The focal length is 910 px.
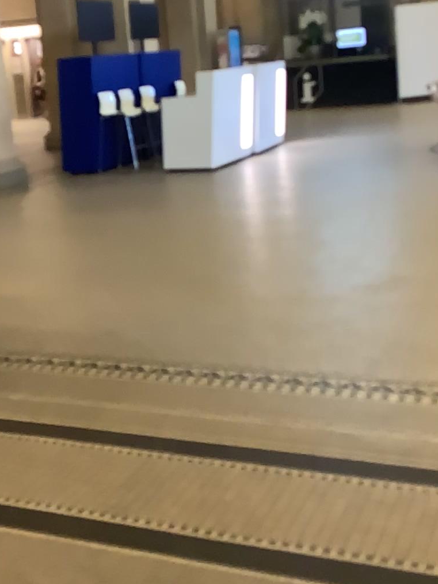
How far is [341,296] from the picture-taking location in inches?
195

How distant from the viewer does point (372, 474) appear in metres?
3.05

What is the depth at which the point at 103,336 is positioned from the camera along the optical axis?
181 inches

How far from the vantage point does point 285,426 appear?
139 inches

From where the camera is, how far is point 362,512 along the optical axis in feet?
9.24

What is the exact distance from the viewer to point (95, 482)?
3129 millimetres
